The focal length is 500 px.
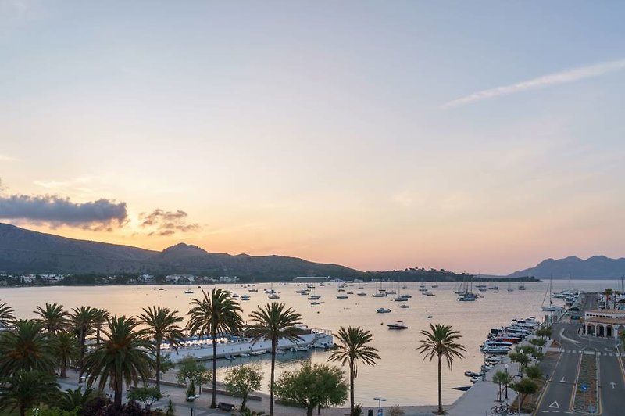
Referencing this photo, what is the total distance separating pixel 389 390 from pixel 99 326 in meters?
43.8

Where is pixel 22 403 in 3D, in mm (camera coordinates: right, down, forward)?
(-20029, 13451, 34594)

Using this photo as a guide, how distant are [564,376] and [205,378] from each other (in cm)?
4765

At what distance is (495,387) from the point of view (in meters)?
63.8

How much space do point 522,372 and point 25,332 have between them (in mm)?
60051

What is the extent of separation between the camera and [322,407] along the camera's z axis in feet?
158

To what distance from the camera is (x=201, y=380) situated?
191 feet

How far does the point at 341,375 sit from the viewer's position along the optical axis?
4988 centimetres

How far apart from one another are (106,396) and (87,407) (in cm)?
900

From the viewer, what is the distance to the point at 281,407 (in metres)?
51.2

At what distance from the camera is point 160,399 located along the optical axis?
5112cm

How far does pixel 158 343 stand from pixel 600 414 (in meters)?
44.1

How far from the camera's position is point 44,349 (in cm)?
4216

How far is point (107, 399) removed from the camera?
1633 inches

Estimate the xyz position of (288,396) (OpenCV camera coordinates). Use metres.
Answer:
(-2.23, 17.56, 46.84)

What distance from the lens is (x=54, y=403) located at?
36406mm

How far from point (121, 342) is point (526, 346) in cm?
6103

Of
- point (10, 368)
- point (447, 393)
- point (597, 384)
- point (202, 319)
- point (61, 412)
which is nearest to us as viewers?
point (61, 412)

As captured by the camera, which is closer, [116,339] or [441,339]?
[116,339]

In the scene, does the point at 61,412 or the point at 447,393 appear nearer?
the point at 61,412

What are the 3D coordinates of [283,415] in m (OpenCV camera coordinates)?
(-2.71, 19.71, 47.62)

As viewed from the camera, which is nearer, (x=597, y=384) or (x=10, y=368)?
(x=10, y=368)

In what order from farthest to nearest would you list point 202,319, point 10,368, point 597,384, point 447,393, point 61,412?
point 447,393 → point 597,384 → point 202,319 → point 10,368 → point 61,412
